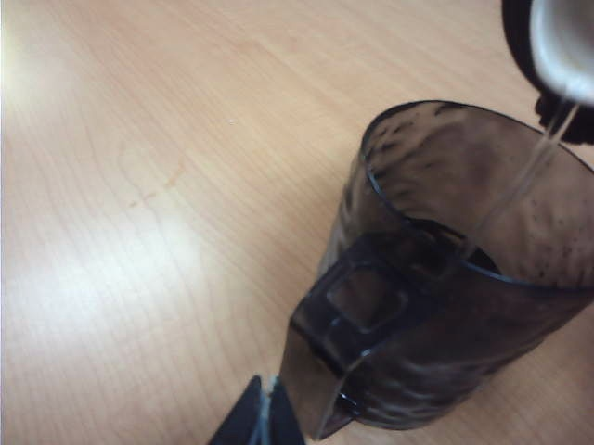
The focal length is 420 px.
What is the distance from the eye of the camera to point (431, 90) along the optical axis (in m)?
0.36

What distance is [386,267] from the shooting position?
0.10 meters

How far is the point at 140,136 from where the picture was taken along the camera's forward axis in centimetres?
24.7

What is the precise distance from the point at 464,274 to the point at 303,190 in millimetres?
156

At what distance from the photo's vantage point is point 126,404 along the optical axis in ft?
0.48

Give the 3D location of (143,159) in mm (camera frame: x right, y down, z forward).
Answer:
(-89, -35, 234)

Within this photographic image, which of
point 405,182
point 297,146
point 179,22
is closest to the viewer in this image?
point 405,182

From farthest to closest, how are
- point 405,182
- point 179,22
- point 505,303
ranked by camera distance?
point 179,22 → point 405,182 → point 505,303

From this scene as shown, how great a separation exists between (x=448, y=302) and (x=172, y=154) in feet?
0.62

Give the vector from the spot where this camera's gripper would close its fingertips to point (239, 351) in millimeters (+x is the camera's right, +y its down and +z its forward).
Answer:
(-17, 13, 73)

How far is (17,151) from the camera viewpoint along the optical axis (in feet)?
0.72

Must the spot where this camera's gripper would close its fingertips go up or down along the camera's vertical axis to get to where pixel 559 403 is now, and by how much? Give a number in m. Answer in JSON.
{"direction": "down", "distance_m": 0.038}

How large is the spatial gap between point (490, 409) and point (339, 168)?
153 mm

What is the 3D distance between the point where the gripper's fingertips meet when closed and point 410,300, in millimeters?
39

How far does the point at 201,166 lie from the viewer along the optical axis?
239 millimetres

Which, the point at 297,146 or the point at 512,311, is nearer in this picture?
the point at 512,311

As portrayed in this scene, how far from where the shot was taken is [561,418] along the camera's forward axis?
17.3cm

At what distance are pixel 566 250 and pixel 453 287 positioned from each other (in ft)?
0.17

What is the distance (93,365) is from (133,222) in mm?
71

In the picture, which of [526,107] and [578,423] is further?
[526,107]

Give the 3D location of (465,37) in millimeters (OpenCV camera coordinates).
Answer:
(177, -205, 466)

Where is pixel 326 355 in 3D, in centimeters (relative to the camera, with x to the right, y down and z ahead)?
(0.5, 2.8, 9.0)

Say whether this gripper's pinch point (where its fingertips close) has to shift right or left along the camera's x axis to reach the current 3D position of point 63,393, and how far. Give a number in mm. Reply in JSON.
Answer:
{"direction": "left", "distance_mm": 74}

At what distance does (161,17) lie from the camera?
1.177ft

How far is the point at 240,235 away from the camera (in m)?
0.21

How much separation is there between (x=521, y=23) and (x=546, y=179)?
0.174ft
